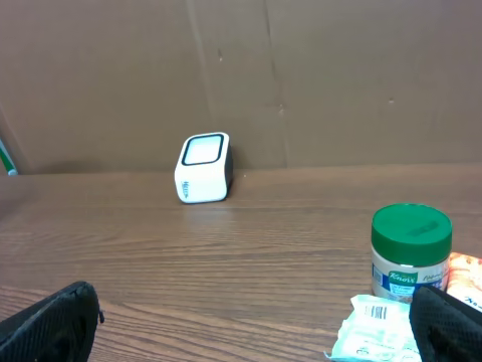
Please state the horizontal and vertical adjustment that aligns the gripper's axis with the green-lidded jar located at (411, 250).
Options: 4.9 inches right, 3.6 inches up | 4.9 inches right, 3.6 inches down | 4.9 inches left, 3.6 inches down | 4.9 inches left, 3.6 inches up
4.9 inches right, 3.6 inches down
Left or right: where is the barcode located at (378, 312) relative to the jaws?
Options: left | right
right
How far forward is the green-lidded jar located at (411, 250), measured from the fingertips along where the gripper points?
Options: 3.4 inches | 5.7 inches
5.7 inches
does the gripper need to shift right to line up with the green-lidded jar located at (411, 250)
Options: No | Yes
Yes
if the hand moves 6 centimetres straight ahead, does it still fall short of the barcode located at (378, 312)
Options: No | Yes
Yes
